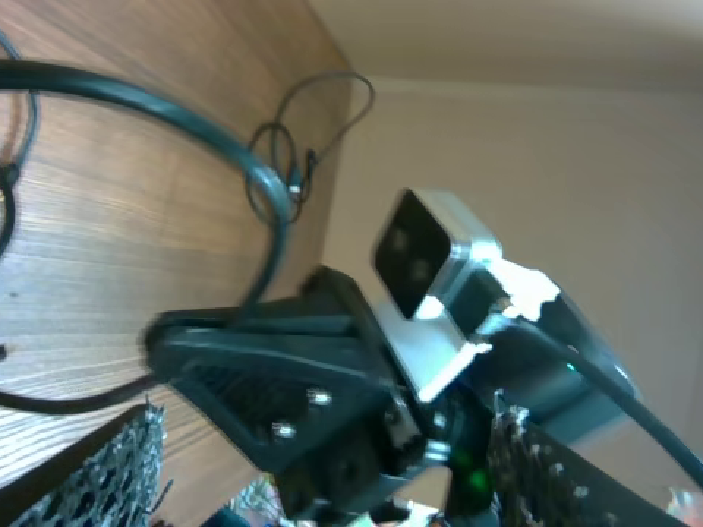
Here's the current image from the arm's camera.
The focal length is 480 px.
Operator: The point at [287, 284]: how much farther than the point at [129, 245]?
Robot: 36.5 cm
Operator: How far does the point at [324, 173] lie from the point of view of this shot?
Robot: 87.5 cm
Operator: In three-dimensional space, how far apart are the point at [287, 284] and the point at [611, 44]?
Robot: 60.8 cm
